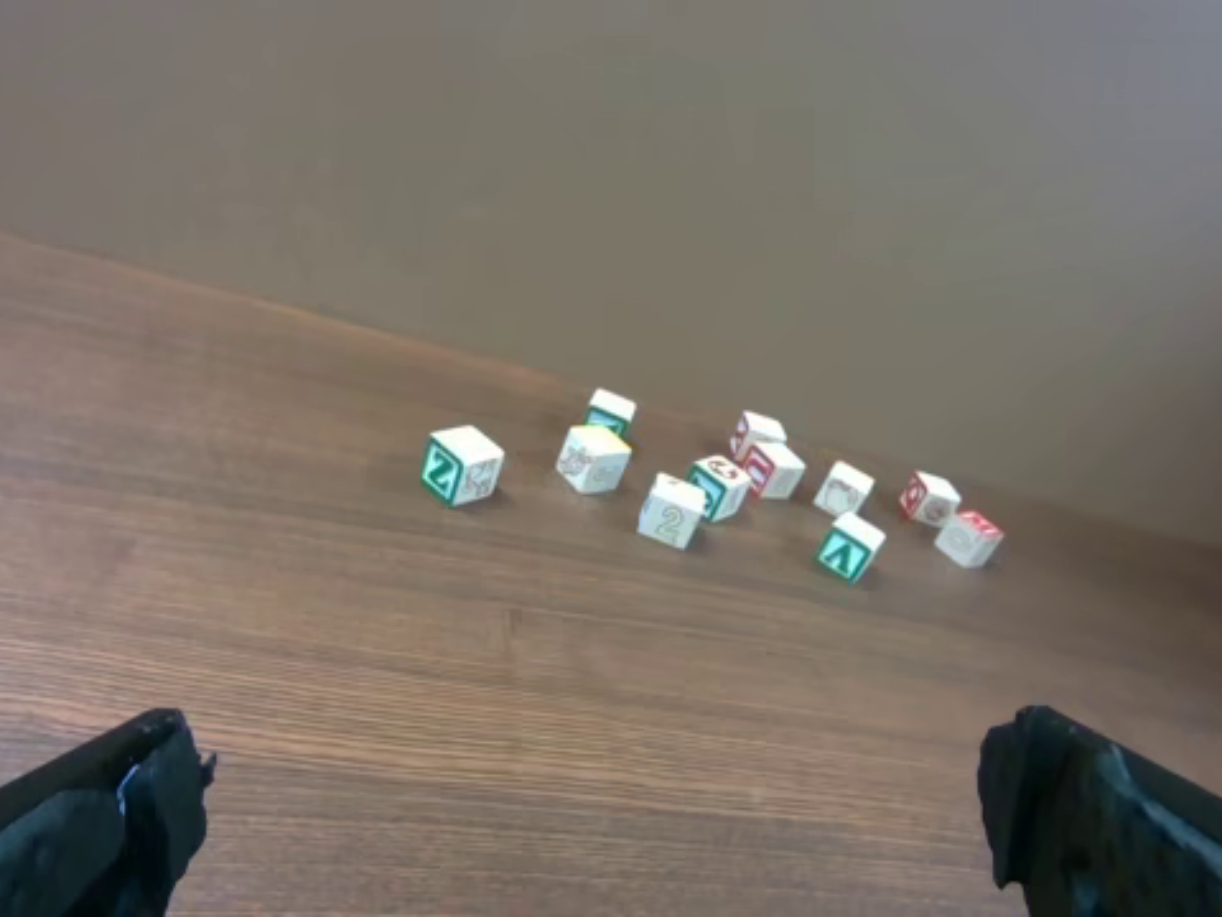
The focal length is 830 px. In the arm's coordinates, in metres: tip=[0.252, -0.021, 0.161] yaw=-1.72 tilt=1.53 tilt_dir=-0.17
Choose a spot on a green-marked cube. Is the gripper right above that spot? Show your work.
Green-marked cube: pixel (464, 457)
Where the gripper would land: below the picture
Offset right in the picture ~ -0.024 m
Offset up in the picture ~ 0.316 m
Picture right, in the arm's axes = (cos(yaw), sin(yaw)) = (cos(-1.72), sin(-1.72)) = (-0.149, -0.989)
Picture up, in the arm's axes = (-sin(yaw), cos(yaw)) = (0.989, -0.149)
Move = offset right * picture right + offset up * picture up = -0.024 * (-0.149, -0.989) + 0.316 * (0.989, -0.149) = (0.316, -0.023) m
New position = tip + move = (0.252, -0.021) + (0.316, -0.023) = (0.568, -0.044) m
Distance to move = sqrt(0.316**2 + (-0.023)**2) = 0.317 m
Lined up (within 0.02 m)? 0.317 >= 0.02, so no
